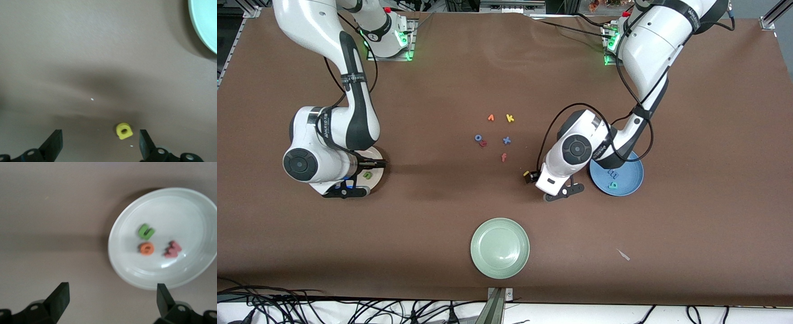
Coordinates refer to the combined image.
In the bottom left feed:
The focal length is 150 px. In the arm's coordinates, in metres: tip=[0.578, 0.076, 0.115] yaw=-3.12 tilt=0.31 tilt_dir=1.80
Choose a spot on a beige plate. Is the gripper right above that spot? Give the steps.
Beige plate: at (200, 213)
Where the gripper would land: (113, 244)
Offset right in the image ≈ 0.145 m
Offset up in the image ≈ 0.051 m
Image right, in the arm's axes = (cos(yaw), sin(yaw)) = (cos(-3.12), sin(-3.12)) = (-1.000, -0.022)
Image up, in the arm's axes = (-sin(yaw), cos(yaw)) = (0.022, -1.000)
Move = offset right × image right + offset up × image up = 0.145 × (-1.000, -0.022) + 0.051 × (0.022, -1.000) = (-0.144, -0.054) m
New position = tip + move = (0.578, 0.076) + (-0.144, -0.054) = (0.434, 0.022) m
Distance to move = √((-0.144)² + (-0.054)²) = 0.154 m
Lined up (within 0.02 m)? 0.154 ≥ 0.02, so no
